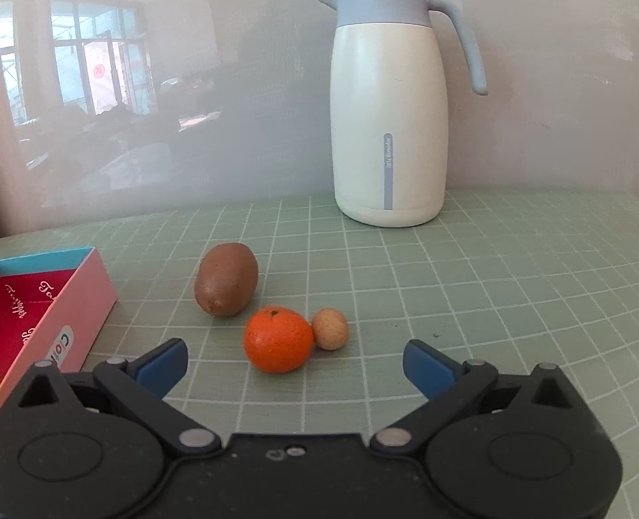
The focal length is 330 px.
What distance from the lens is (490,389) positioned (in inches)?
3.01

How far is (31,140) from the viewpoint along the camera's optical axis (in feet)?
1.25

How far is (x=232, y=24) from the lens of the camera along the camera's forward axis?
0.33 metres

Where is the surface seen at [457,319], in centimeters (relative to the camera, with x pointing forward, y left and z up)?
(22.2, -9.9, -4.2)

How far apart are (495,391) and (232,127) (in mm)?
418

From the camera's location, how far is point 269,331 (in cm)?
18.0

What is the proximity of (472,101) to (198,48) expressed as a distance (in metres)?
0.36

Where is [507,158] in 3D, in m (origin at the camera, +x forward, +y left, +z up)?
(0.411, -0.273, 0.145)

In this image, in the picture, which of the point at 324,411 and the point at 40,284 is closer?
the point at 324,411

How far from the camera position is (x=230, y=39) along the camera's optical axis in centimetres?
34.0

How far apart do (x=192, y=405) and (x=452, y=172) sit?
41.6 centimetres

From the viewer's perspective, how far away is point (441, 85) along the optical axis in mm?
275

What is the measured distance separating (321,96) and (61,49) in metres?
0.41

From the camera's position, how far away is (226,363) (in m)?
0.20

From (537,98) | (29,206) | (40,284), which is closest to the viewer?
(40,284)

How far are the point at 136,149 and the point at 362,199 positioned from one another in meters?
0.33

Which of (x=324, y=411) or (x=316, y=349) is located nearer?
(x=324, y=411)

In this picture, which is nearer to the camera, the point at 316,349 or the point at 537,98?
the point at 316,349

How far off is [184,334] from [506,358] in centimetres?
22.5

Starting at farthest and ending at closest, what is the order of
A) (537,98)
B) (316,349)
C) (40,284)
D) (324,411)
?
(537,98) → (40,284) → (316,349) → (324,411)

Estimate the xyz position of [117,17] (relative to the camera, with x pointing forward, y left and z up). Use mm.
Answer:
(305, 270, 338)

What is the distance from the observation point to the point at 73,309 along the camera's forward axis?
192 mm

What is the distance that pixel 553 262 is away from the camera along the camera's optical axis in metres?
0.27
